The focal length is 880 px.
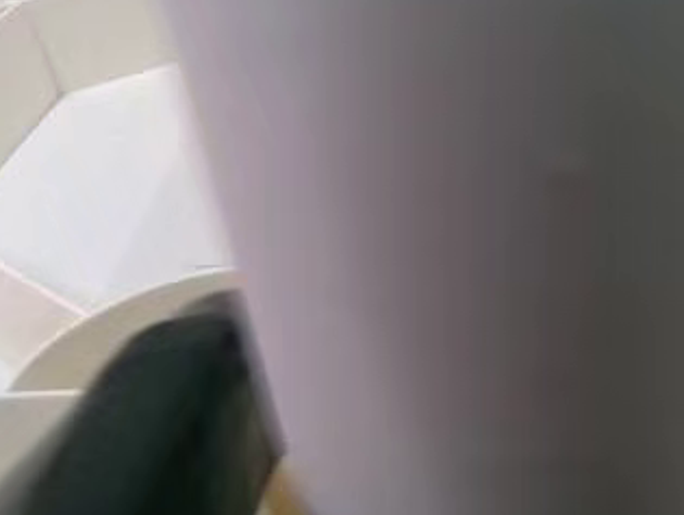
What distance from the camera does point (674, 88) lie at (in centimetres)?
4.3

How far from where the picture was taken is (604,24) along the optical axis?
0.041 m

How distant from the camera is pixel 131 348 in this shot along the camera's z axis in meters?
0.078

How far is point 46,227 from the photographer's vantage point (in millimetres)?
233

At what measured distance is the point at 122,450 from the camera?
0.221 ft

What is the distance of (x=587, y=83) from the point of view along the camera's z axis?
0.139 feet

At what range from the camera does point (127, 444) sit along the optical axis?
0.068m

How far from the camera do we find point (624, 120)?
43 millimetres
